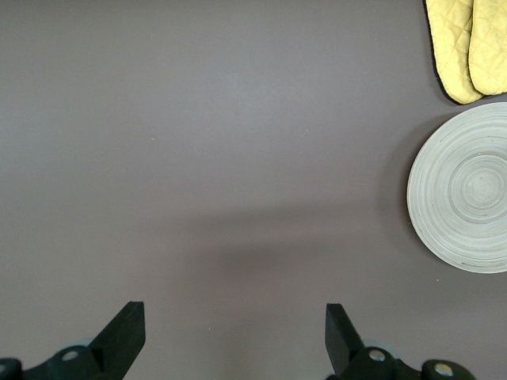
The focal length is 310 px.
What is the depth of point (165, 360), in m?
0.625
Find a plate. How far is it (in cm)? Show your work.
Position in the image: (456, 191)
Edges: (457, 115), (457, 267)
Span in pixels = 267 - 115 = 152 px
Physical span ≈ 26.6 cm
Distance from the camera = focal length * physical span / span in pixels = 310 * 26.6 / 152 = 54.2 cm
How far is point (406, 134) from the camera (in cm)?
54.9
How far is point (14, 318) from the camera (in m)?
0.619
